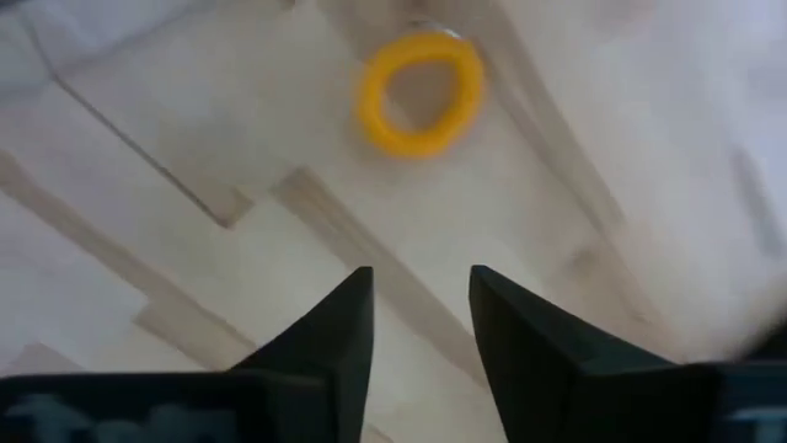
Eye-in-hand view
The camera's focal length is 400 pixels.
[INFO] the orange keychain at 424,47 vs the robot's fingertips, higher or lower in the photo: higher
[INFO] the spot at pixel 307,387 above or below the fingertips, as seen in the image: below
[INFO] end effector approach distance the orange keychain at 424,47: 3.0 inches
